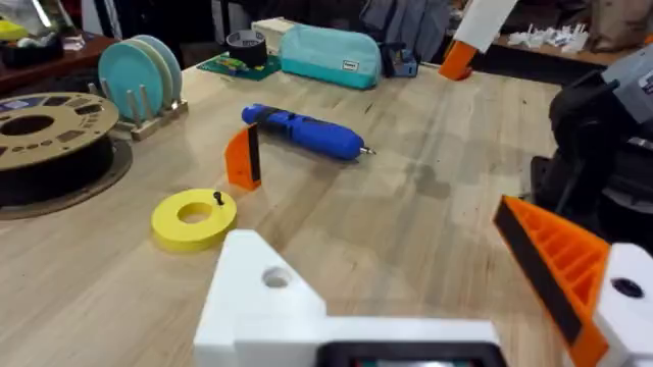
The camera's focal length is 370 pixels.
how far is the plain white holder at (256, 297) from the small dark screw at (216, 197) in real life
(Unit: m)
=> I'd say 0.310 meters.
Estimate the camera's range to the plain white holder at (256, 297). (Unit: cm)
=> Looks like 12.0 centimeters.
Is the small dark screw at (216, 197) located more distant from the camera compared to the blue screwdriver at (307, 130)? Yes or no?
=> No
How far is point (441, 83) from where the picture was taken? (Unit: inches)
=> Close to 32.1 inches.
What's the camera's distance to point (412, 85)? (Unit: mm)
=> 795 millimeters from the camera.
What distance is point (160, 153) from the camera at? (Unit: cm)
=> About 52.8 centimeters.
